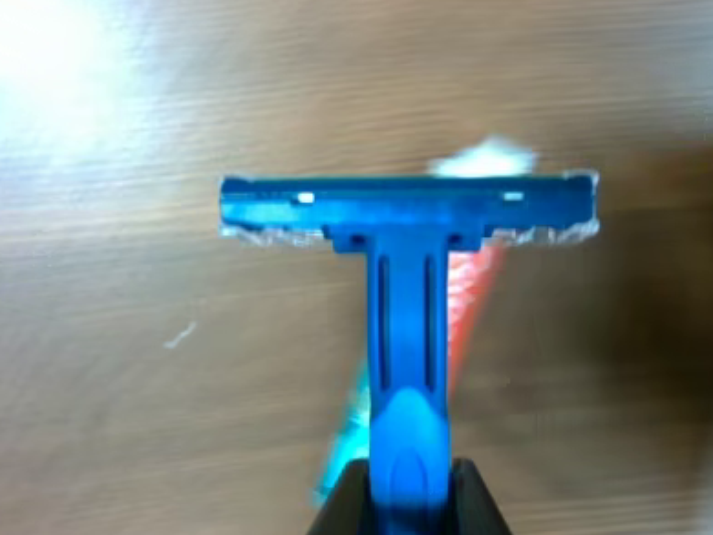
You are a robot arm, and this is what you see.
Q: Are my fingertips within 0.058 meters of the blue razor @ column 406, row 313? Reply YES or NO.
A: YES
